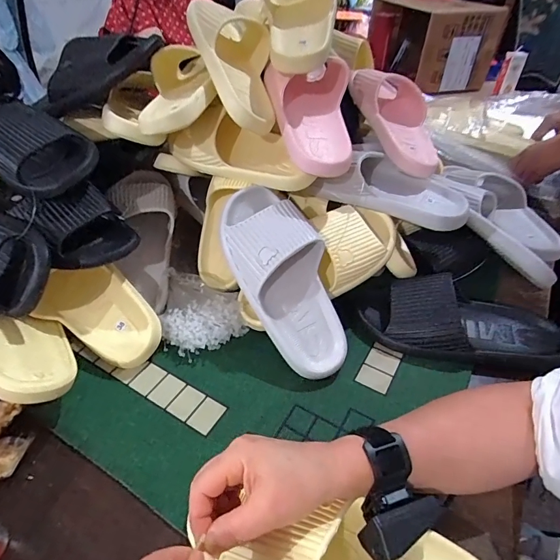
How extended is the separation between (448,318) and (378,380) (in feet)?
0.487

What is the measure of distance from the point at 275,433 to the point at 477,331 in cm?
30.2

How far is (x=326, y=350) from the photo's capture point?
469 mm

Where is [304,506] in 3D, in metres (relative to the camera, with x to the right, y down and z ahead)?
(0.018, 0.168, 0.282)

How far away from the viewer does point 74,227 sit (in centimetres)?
47.1

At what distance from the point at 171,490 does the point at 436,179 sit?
55.0 cm

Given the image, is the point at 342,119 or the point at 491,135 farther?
the point at 491,135

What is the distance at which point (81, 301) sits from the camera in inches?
20.31

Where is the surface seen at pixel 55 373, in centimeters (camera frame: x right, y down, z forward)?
(-23.6, 9.8, 40.4)

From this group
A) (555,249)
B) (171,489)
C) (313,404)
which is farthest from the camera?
(555,249)

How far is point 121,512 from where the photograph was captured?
14.41 inches

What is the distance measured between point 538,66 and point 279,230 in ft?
7.754

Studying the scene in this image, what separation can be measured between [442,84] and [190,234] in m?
1.241

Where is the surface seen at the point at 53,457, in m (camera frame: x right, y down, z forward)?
(-0.241, 0.188, 0.408)

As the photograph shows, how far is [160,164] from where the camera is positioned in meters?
0.595

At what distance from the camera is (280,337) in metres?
0.471

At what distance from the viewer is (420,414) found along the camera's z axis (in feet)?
1.165

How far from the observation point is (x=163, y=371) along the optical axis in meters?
0.482

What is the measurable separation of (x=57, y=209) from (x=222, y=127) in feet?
0.758

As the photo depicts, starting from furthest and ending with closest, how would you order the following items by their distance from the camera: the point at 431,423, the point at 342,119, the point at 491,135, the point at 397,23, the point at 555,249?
the point at 397,23 > the point at 491,135 > the point at 555,249 > the point at 342,119 > the point at 431,423

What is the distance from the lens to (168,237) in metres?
0.567

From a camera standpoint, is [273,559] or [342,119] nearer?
[273,559]

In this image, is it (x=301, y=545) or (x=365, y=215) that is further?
(x=365, y=215)
